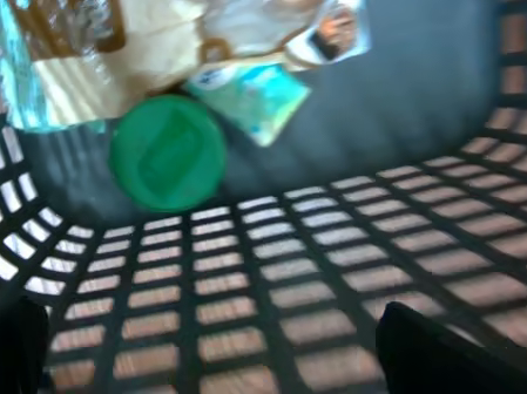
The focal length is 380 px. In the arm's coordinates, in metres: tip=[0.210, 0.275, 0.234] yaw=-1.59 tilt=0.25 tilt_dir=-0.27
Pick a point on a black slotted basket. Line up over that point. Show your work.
Black slotted basket: pixel (221, 299)
Where the gripper would land: (192, 196)
Error right in the picture ≈ 0.013 m
Error up in the picture ≈ -0.041 m
Picture right, in the arm's axes = (cos(yaw), sin(yaw)) = (cos(-1.59), sin(-1.59)) = (-0.019, -1.000)
Picture up, in the arm's axes = (-sin(yaw), cos(yaw)) = (1.000, -0.019)
Move = error right * picture right + error up * picture up = 0.013 * (-0.019, -1.000) + (-0.041) * (1.000, -0.019) = (-0.041, -0.012) m
Target = tip + move = (0.210, 0.275) + (-0.041, -0.012) = (0.169, 0.263) m
Length of the move = sqrt((-0.041)^2 + (-0.012)^2) = 0.043 m
Lined up already (within 0.02 m)? 0.043 >= 0.02, so no
